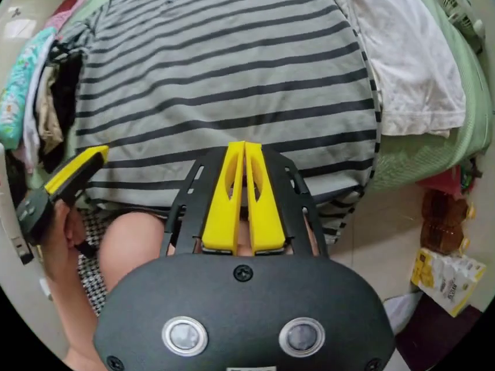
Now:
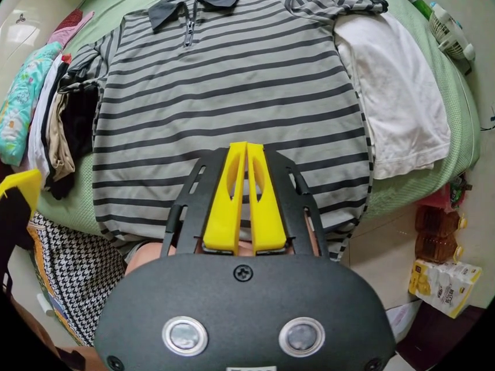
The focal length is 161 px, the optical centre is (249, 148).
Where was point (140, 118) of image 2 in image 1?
[120, 77]
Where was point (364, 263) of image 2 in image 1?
[367, 246]
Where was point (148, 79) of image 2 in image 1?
[130, 39]
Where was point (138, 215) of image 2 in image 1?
[116, 179]
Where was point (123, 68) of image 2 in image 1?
[108, 34]
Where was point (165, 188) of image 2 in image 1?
[137, 145]
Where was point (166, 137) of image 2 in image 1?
[142, 92]
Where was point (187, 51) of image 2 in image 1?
[169, 7]
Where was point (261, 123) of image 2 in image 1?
[241, 66]
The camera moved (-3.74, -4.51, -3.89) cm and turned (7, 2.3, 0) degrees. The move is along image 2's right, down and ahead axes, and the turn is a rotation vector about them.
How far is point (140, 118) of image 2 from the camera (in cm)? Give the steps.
Same point in image 1: (120, 77)
Lens distortion: too large to triangulate
Depth by eye: about 27.0 cm
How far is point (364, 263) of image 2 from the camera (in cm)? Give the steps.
Same point in image 1: (367, 246)
Lens distortion: too large to triangulate
Depth by eye: about 60.4 cm
